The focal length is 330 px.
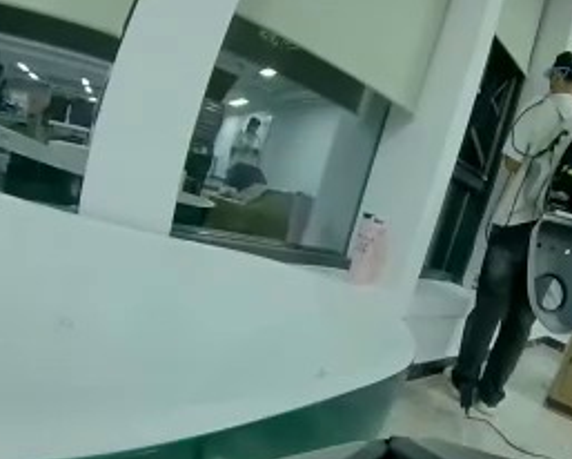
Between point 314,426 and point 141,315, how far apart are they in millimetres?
548

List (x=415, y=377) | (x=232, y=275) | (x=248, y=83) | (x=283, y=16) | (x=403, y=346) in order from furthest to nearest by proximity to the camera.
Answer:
(x=415, y=377) > (x=248, y=83) > (x=283, y=16) > (x=232, y=275) > (x=403, y=346)

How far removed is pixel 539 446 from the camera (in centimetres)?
90.6

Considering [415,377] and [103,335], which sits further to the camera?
[415,377]

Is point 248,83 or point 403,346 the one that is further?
point 248,83

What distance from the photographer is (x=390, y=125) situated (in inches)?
53.24

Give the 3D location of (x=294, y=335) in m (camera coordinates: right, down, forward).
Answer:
(0.014, 0.241, 0.758)

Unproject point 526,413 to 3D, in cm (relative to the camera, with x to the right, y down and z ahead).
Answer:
(108.1, 86.9, 115.1)

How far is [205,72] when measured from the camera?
2.521 feet

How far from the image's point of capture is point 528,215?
106.9cm

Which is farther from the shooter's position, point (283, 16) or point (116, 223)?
point (283, 16)

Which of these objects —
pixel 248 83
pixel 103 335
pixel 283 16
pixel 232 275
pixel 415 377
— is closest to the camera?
pixel 103 335

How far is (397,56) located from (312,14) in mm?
369

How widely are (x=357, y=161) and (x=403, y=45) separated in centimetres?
50.8

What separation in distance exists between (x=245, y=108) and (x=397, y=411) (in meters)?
1.236

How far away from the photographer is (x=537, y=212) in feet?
3.373

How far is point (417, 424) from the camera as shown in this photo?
104.1cm

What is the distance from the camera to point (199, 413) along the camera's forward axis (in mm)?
228

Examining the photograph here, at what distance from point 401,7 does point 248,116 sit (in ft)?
2.258

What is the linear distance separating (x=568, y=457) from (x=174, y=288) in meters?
1.525

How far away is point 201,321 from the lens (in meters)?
0.769

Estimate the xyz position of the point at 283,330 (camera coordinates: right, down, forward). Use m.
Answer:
(-0.011, 0.234, 0.774)

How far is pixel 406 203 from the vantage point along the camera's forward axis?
1.226 meters
